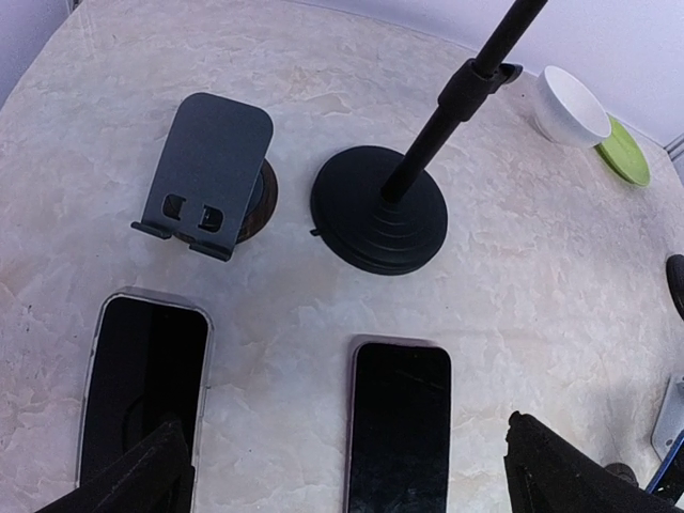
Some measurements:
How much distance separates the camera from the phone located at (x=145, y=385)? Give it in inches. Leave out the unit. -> 7.6
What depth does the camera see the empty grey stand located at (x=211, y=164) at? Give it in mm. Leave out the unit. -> 225
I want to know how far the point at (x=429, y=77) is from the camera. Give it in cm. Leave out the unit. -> 40.2
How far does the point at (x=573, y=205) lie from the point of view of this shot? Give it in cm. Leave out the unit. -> 38.6
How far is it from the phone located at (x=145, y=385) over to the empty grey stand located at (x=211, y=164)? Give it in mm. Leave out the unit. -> 142
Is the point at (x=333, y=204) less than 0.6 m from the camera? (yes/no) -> Yes
